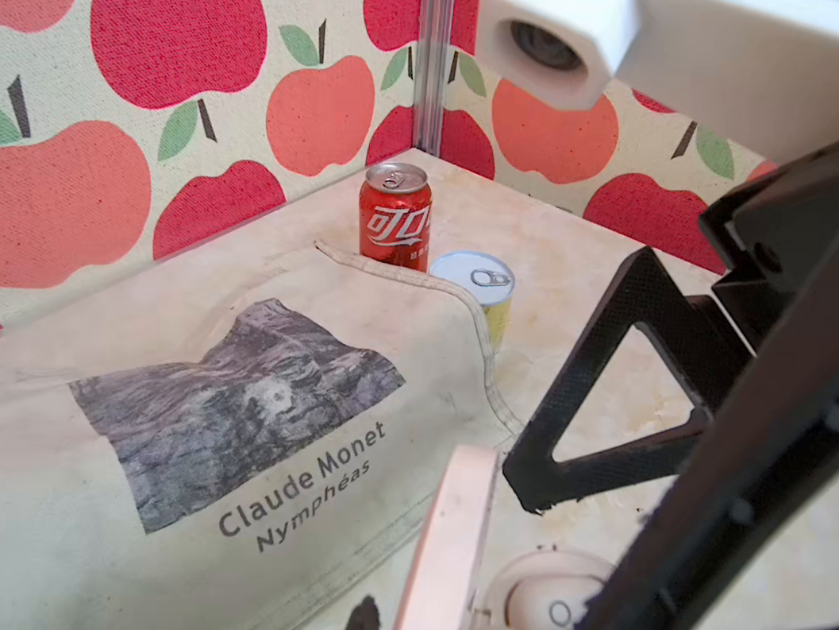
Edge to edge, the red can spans 6.2 centimetres.
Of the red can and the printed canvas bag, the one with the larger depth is the red can.
